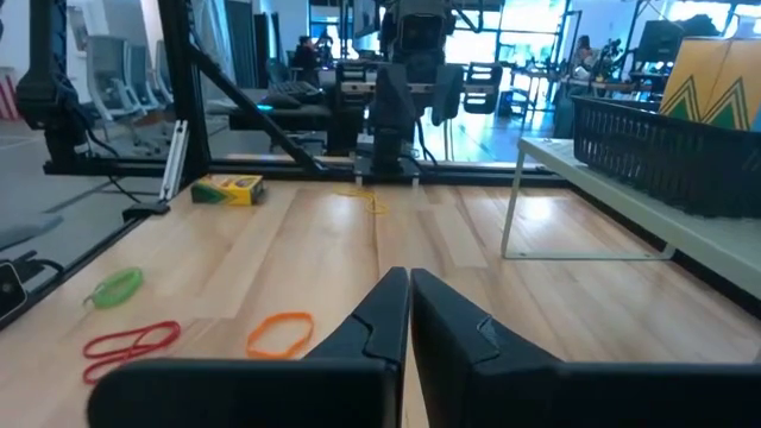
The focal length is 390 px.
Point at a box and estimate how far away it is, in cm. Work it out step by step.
Position in the image: (215, 189)
Opposite edges: (190, 190), (263, 190)
Apparent size = 263 − 190 = 73 px
Real size ≈ 11.3 cm
Distance = focal length × real size ÷ apparent size = 390 × 11.3 ÷ 73 = 60.4 cm
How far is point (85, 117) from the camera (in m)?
0.694
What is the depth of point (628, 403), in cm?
3.6
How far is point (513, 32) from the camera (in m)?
3.570
